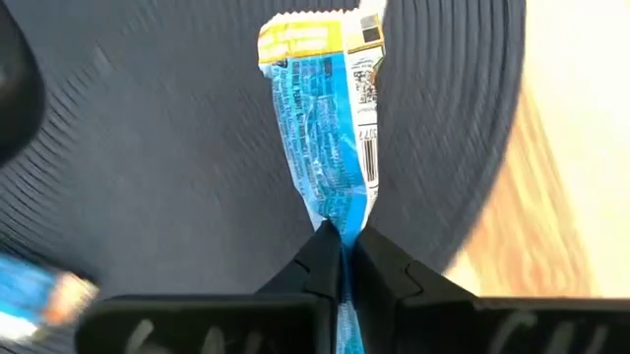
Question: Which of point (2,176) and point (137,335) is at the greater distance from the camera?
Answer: point (2,176)

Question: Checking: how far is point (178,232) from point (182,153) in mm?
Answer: 38

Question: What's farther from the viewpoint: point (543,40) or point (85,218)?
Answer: point (85,218)

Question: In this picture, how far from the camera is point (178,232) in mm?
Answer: 155

